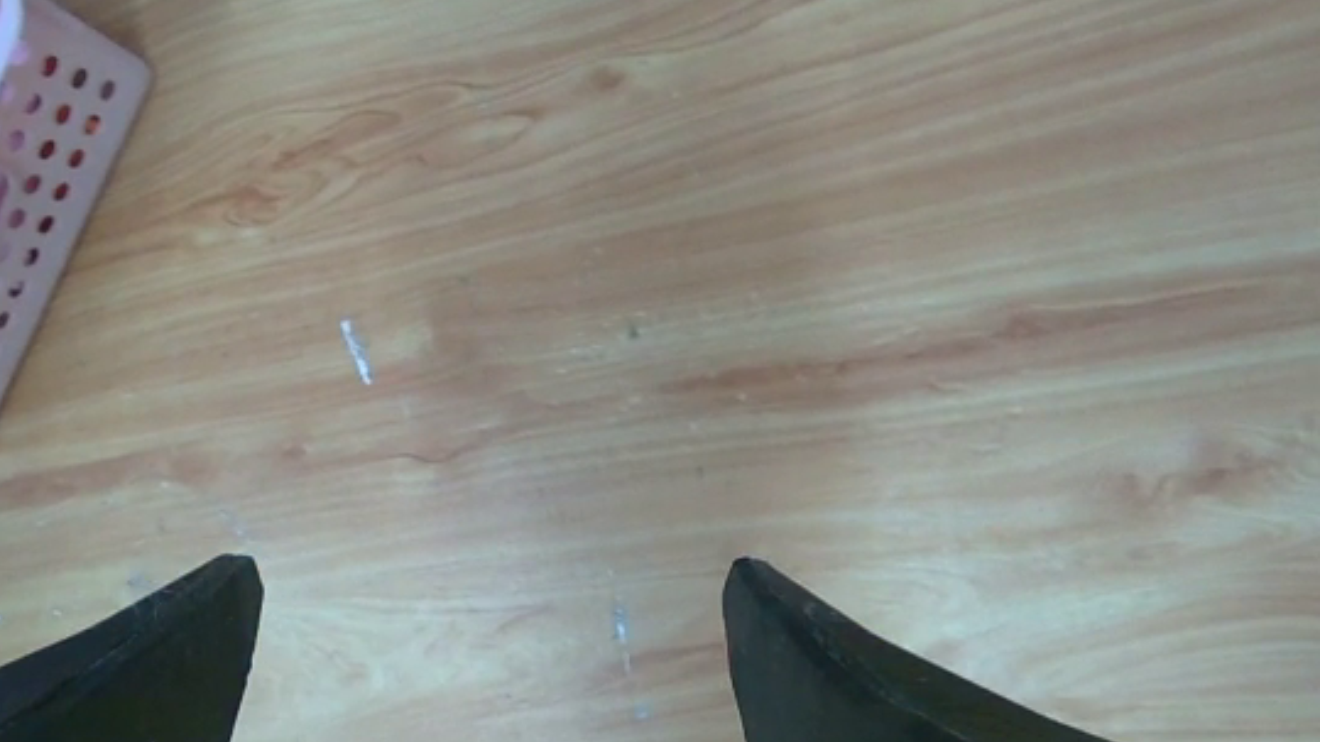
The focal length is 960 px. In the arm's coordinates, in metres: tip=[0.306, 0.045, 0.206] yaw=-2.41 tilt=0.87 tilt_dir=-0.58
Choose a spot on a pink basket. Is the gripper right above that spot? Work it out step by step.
Pink basket: pixel (55, 96)
Going straight down, the gripper lands at: (674, 494)
Gap right in the picture ≈ -0.218 m
Gap up in the picture ≈ 0.143 m
Picture right, in the arm's axes = (cos(yaw), sin(yaw)) = (cos(-2.41), sin(-2.41)) = (-0.744, -0.668)
Picture up, in the arm's axes = (-sin(yaw), cos(yaw)) = (0.668, -0.744)
Move = gap right × picture right + gap up × picture up = -0.218 × (-0.744, -0.668) + 0.143 × (0.668, -0.744) = (0.258, 0.039) m
Goal = tip + move = (0.306, 0.045) + (0.258, 0.039) = (0.564, 0.084) m
Length of the move = √(0.258² + 0.039²) = 0.261 m
Lined up (within 0.02 m)? 0.261 ≥ 0.02, so no
